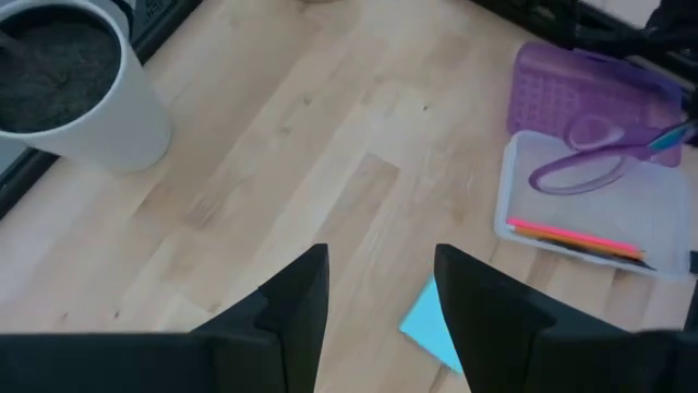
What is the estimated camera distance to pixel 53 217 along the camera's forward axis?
1.261 ft

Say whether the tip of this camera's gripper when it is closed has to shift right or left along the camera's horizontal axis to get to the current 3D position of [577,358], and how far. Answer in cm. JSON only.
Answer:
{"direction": "right", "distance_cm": 2.2}

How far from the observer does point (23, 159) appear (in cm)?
38.3

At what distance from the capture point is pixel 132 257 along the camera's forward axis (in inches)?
14.95

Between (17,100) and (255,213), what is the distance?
226 millimetres

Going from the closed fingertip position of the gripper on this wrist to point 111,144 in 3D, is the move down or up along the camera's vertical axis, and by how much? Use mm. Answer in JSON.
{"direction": "up", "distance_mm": 70}

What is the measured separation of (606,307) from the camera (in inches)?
15.91

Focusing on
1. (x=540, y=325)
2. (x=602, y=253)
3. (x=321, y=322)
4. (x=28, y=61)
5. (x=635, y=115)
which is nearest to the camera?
(x=540, y=325)

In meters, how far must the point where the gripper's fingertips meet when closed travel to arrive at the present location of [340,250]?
0.293

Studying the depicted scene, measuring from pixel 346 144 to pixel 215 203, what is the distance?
0.169 m

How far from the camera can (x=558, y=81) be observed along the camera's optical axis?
469mm

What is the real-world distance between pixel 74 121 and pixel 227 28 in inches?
10.32

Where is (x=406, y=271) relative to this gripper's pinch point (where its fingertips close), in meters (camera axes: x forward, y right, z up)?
(0.288, 0.051, -0.061)

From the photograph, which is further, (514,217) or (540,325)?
(514,217)

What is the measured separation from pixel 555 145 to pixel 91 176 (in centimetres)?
55.0

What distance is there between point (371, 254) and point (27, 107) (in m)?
0.343

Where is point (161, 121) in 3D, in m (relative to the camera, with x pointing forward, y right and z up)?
(0.386, -0.209, 0.086)

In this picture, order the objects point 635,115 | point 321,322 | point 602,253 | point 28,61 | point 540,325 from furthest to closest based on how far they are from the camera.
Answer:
point 635,115 → point 602,253 → point 28,61 → point 321,322 → point 540,325

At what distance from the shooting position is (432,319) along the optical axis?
1.228 feet

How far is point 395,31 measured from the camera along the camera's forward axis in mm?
487

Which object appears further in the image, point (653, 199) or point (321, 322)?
point (653, 199)

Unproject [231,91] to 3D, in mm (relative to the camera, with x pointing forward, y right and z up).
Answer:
(443, -151, 137)

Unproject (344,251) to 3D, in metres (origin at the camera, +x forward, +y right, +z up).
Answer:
(0.399, -0.009, -0.058)

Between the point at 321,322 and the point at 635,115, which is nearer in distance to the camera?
the point at 321,322

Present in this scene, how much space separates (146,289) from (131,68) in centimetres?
22.2

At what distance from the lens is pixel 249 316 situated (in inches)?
2.52

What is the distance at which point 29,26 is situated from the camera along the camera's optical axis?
305 mm
